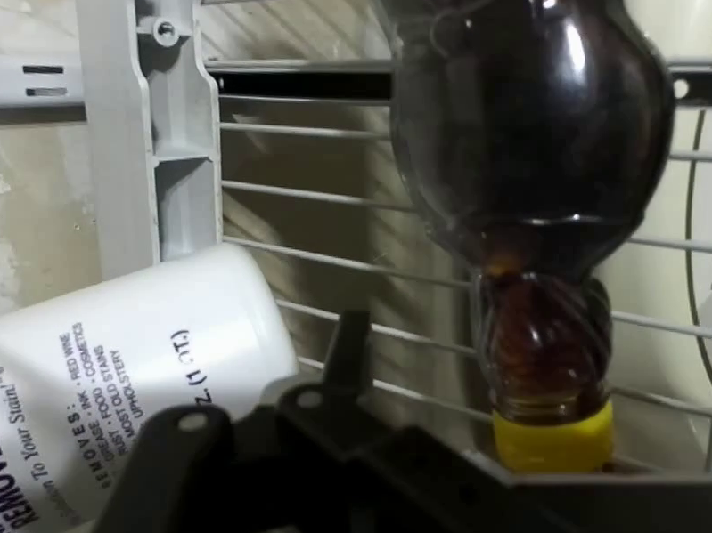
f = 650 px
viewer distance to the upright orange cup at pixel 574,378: Not in frame.
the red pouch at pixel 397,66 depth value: No red pouch in view.
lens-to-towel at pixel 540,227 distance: Not visible.
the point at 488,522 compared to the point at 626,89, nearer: The point at 488,522.
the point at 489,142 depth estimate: 15.3 centimetres.
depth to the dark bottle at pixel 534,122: 14.6 centimetres.
